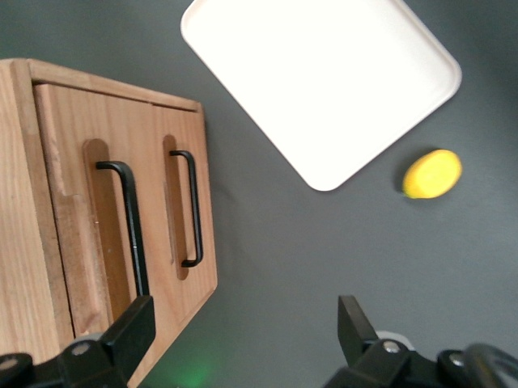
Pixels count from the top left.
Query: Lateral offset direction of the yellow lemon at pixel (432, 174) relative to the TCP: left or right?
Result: Right, no doubt.
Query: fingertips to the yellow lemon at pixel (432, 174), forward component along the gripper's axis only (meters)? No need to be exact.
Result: Estimated 0.30 meters.
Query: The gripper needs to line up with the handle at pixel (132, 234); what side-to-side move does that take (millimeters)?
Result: Close to 117 millimeters to the left.
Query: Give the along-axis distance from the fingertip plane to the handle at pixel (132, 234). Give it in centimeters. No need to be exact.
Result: The handle at pixel (132, 234) is 15 centimeters ahead.
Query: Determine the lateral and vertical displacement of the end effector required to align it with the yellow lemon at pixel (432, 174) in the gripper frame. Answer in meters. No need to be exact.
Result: Aligning the claw with the yellow lemon at pixel (432, 174) in the gripper frame takes 0.25 meters to the right and 0.04 meters up.
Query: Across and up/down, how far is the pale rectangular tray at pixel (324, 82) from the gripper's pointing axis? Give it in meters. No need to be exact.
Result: Go 0.10 meters to the right and 0.19 meters up.
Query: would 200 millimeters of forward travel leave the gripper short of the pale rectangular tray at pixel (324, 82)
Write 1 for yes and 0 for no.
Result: 1
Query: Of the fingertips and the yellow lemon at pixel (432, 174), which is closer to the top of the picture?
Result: The yellow lemon at pixel (432, 174) is nearer the top of the picture than the fingertips.
